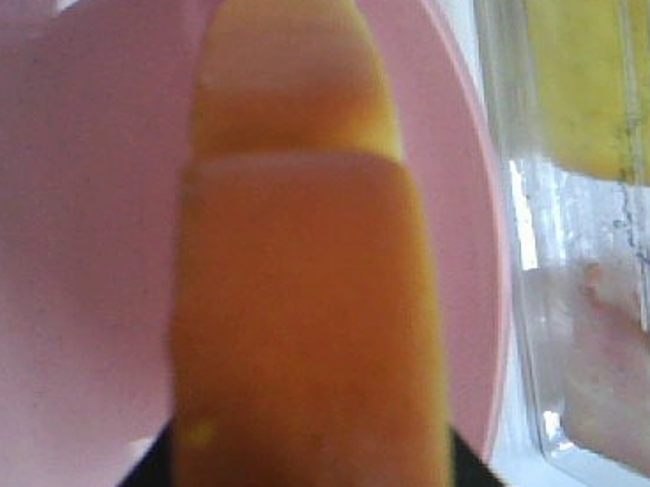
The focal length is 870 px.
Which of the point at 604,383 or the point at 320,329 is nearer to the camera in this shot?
the point at 320,329

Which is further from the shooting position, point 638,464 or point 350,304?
point 638,464

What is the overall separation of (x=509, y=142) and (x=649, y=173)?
1.80 inches

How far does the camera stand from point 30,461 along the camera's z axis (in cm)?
16.1

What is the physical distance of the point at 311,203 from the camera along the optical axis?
0.065 m

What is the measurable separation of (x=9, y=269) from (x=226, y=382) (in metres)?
0.106

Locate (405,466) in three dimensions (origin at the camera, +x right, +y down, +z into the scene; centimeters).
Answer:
(0.5, 1.5, 6.1)

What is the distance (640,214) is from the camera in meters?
0.203

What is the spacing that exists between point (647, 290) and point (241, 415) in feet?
0.550

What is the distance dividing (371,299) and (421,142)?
0.132 m

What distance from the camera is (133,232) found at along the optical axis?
168 mm

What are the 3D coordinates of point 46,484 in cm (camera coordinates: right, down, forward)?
(-5.2, 4.5, 16.4)

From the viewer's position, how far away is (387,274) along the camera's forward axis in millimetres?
64

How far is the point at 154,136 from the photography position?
167 millimetres

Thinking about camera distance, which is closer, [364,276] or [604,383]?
[364,276]

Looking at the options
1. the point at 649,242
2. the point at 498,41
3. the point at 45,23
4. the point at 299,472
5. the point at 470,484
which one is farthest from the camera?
the point at 498,41

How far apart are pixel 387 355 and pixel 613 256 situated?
0.547ft

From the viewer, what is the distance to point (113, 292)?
0.167 metres

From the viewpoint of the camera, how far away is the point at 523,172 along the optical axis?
237 millimetres

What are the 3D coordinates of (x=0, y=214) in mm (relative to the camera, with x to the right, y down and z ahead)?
(-57, -5, 152)

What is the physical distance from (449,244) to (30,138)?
0.094m

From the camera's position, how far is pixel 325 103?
79mm

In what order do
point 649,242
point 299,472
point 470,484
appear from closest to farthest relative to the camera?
1. point 299,472
2. point 470,484
3. point 649,242
